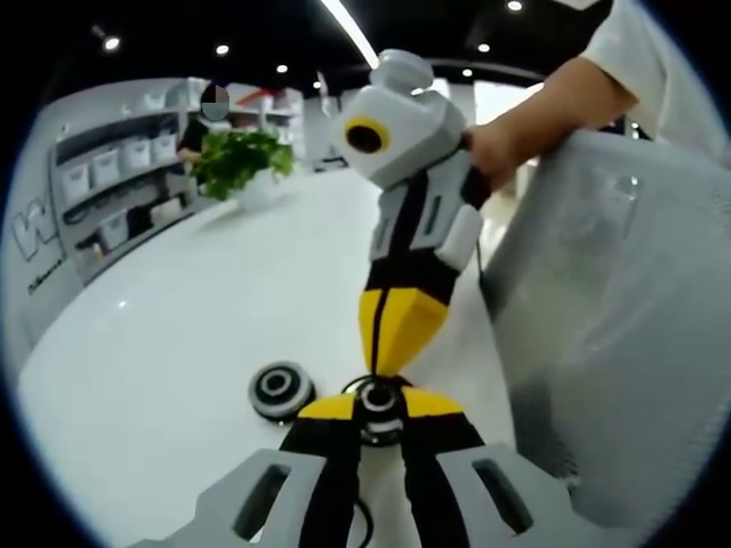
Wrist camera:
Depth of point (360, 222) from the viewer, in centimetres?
I'd say 45.7 cm.
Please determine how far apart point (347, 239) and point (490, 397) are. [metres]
I get 0.314 m.
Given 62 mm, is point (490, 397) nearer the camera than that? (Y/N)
N
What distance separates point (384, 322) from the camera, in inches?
Depth: 4.8 in.
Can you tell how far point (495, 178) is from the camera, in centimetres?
16.4 cm.
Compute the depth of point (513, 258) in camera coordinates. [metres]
It's roughly 0.220 m from the lens.
